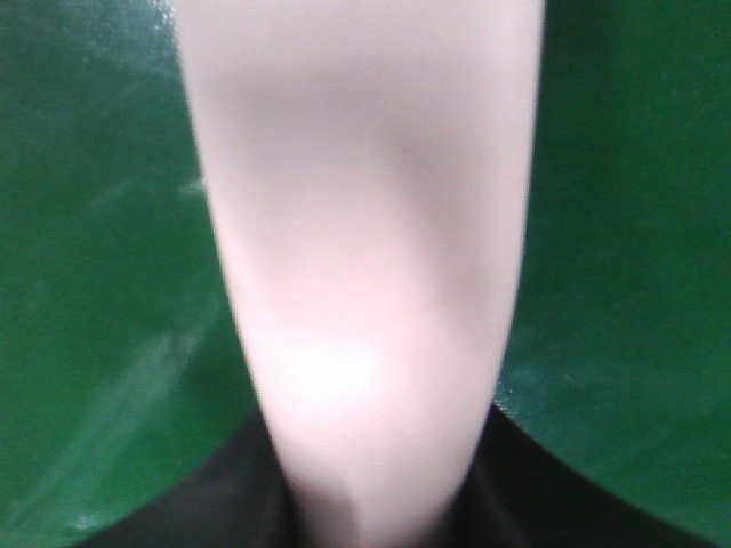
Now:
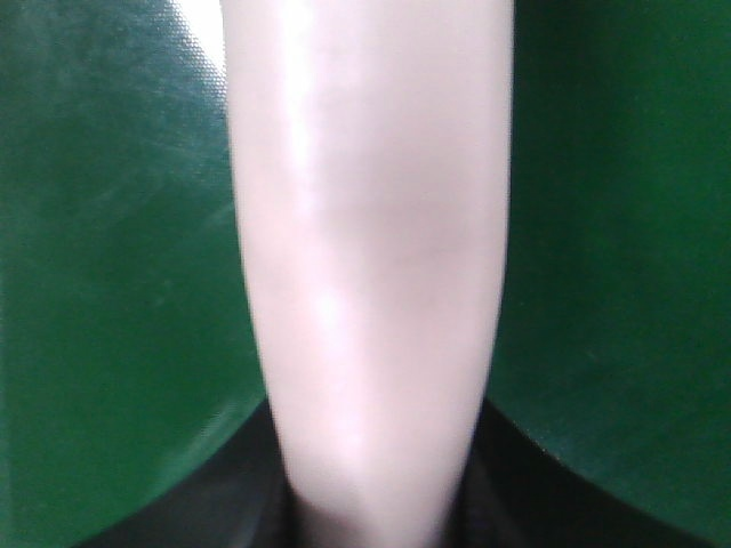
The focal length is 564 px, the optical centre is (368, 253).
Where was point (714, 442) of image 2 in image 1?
[688, 459]
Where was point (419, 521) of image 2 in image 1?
on the gripper
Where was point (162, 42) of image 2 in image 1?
out of view
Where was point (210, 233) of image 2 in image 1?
[97, 215]
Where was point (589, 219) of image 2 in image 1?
[581, 218]
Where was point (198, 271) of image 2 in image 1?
[84, 261]
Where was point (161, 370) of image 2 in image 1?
[49, 374]
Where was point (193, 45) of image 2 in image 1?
out of view
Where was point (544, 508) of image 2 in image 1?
on the gripper
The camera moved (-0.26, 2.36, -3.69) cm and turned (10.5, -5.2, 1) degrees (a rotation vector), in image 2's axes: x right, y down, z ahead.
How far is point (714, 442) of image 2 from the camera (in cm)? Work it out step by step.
Match in image 1: (688, 459)
Lens distortion: small
With the camera's turn undone = (688, 459) rotated by (-10.5, 5.2, -1) degrees = (800, 597)
Shift in y = 597 - 442 = 155 px
Pixels from centre = 597 - 253 = 344 px
Depth = (focal length · move down - pixels from centre · move ahead) / shift = (564 · 2.36 - 344 · (-3.69)) / 155 = (1331.04 - (-1269.36)) / 155 = 2600.4 / 155 = 16.8 cm
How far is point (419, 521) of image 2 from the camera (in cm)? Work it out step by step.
Match in image 1: it moves with the camera, so can't triangulate
Depth by eye ≈ 6.3 cm
